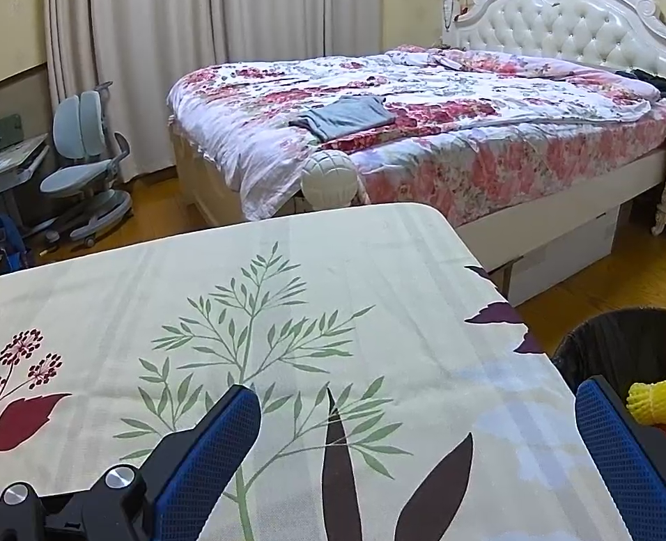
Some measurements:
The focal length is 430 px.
Query: Tell me if the point at (597, 383) is nearer to the camera than 6.2 inches. Yes or no?
Result: Yes.
Query: how far between the point at (162, 402) and the point at (91, 282)
Roughly is fine. Write numbers in words.
Result: Nine inches.
Query: How far does the point at (91, 282) lie from the point of view of this shot? Roughly is fine. Write numbers in words.
Result: Seventeen inches.
Query: What is the depth value of the point at (162, 402)? Roughly is fine. Write numbers in words.
Result: Ten inches.
Query: Find which of the point at (228, 131) and the point at (100, 90) lies farther from the camera.
Result: The point at (100, 90).
Query: what is distance of the point at (600, 176) to the camera
Roughly is fine. Write numbers in words.
Result: Forty-five inches.
